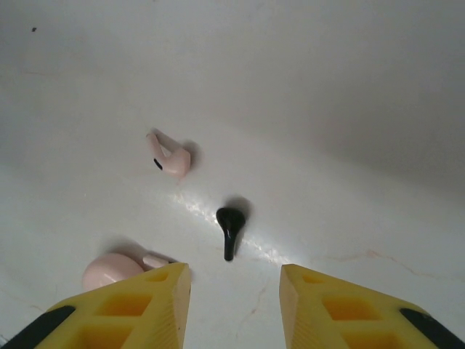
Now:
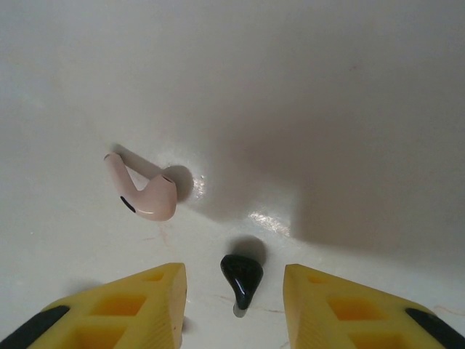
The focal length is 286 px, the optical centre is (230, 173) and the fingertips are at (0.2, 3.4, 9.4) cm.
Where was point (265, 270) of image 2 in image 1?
[248, 219]
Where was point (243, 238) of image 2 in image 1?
[234, 195]
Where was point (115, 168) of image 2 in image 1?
[152, 143]
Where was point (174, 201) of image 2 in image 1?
[188, 165]
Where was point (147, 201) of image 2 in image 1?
[171, 163]
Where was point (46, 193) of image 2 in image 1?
[101, 164]
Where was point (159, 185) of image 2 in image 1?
[179, 153]
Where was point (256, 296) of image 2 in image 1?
[241, 244]
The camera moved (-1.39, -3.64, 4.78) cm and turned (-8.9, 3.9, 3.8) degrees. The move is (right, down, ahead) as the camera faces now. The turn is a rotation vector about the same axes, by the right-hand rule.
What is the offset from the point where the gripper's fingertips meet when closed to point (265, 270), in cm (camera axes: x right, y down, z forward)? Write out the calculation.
Match in image 1: (248, 219)
Lens distortion: small
Without the rotation = (248, 219) rotated by (8.9, -3.9, -3.8) degrees = (230, 174)
Disparity in y = 174 - 270 = -96 px
Pixels from centre = 174 - 173 = 1 px
Depth = (focal length × move down - pixels from centre × move ahead) / disparity = (286 × (-3.64) - 1 × 4.78) / (-96) = (-1041.04 - 4.78) / (-96) = -1045.82 / (-96) = 10.9 cm
Right of the camera = (x - centre x) × depth / focal length = (265 - 230) × 10.9 / 286 = 1.3 cm
Down from the camera = (y - centre y) × depth / focal length = (270 - 173) × 10.9 / 286 = 3.7 cm
Offset = (right, down, depth) - fingertips = (1.3, 3.7, 10.9) - (0.2, 3.4, 9.4) = (1.1, 0.3, 1.5) cm
Between the fingers? maybe
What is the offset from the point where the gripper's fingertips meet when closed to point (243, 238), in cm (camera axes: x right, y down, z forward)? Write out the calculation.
Match in image 1: (234, 195)
Lens distortion: small
Without the rotation = (234, 195) rotated by (8.9, -3.9, -3.8) degrees = (214, 151)
Disparity in y = 151 - 238 = -87 px
Pixels from centre = 151 - 173 = -22 px
Depth = (focal length × move down - pixels from centre × move ahead) / disparity = (286 × (-3.64) - (-22) × 4.78) / (-87) = (-1041.04 - (-105.16)) / (-87) = -935.88 / (-87) = 10.8 cm
Right of the camera = (x - centre x) × depth / focal length = (243 - 230) × 10.8 / 286 = 0.5 cm
Down from the camera = (y - centre y) × depth / focal length = (238 - 173) × 10.8 / 286 = 2.5 cm
Offset = (right, down, depth) - fingertips = (0.5, 2.5, 10.8) - (0.2, 3.4, 9.4) = (0.3, -0.9, 1.4) cm
Between the fingers? no
